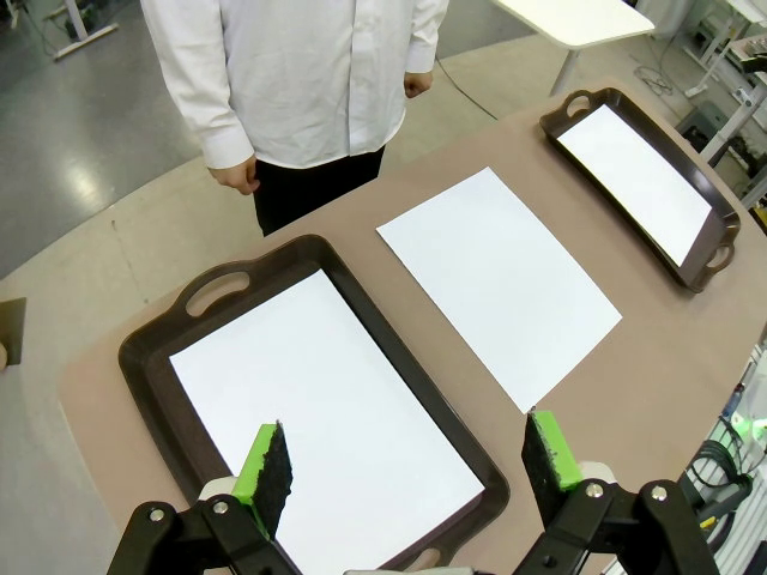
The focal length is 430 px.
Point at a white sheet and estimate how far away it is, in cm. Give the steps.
Position in the image: (518, 298)
Endpoints: (437, 196), (574, 367)
Apparent size = sqrt((574 - 437)**2 + (367 - 196)**2) = 219 px
Physical size ~ 29.3 cm
Depth = focal length * physical size / apparent size = 430 * 29.3 / 219 = 57.5 cm
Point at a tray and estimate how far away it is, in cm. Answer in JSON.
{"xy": [712, 252], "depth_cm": 60.8}
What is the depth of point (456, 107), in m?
1.990
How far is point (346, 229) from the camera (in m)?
0.554
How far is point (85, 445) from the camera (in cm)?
41.1
